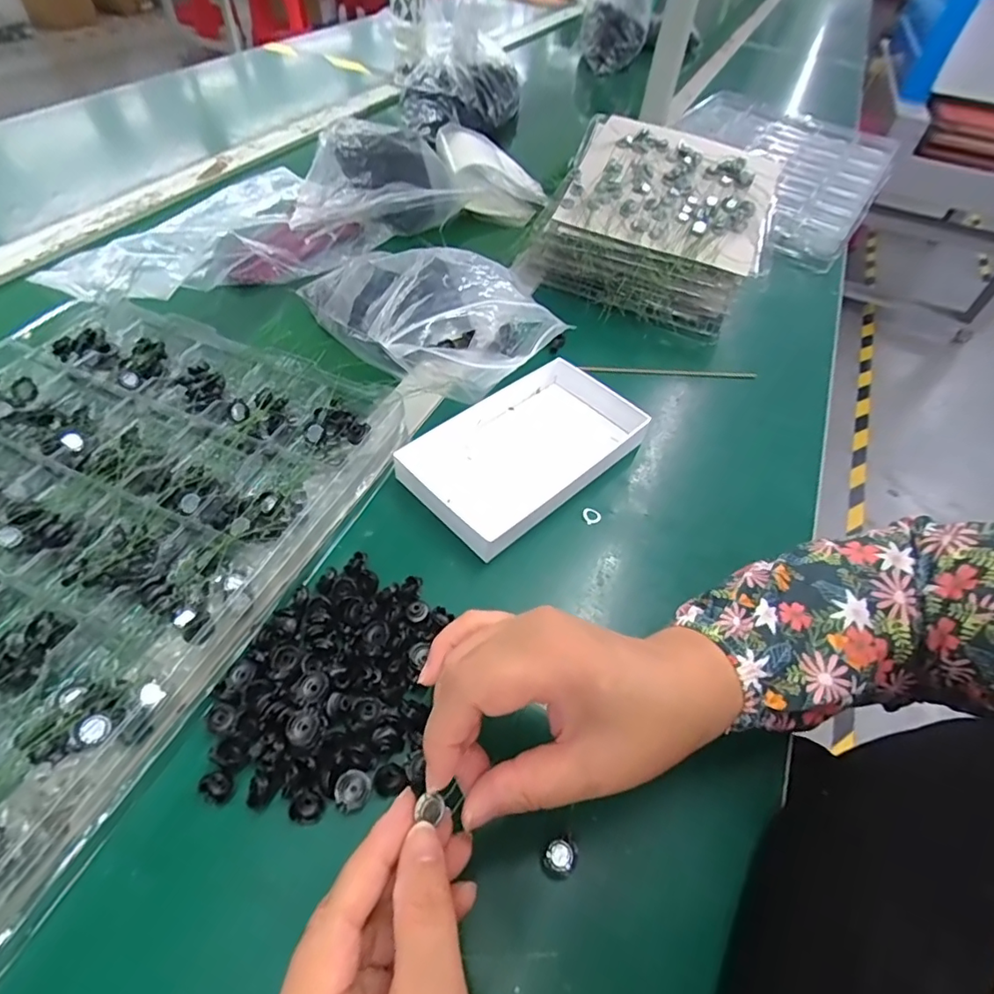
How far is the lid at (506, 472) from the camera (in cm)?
39.9
